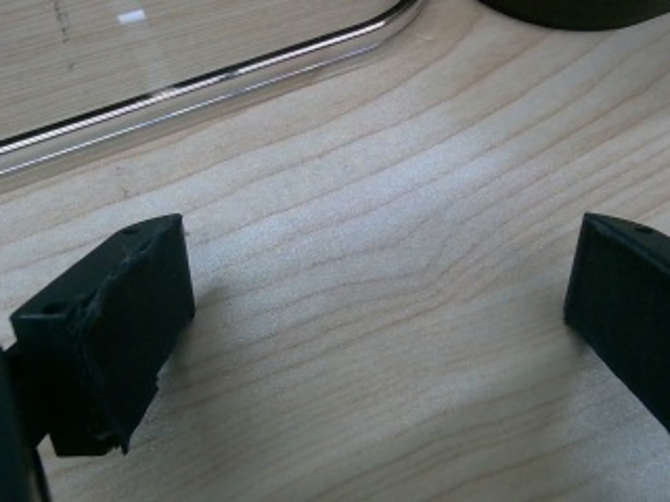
the spot at (478, 312) to the spot at (116, 480) straight line (mm): 84
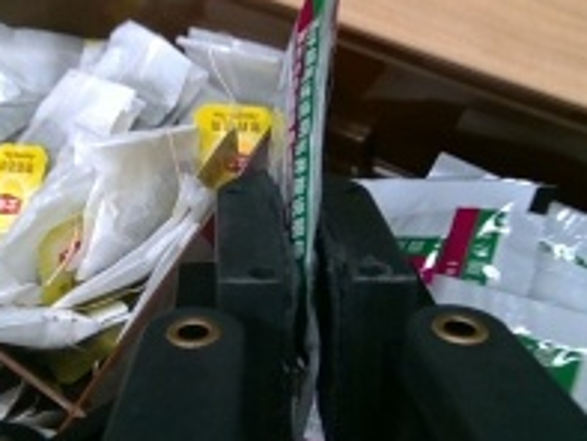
the spot at (433, 219) to the spot at (558, 221) straight line (mm): 34
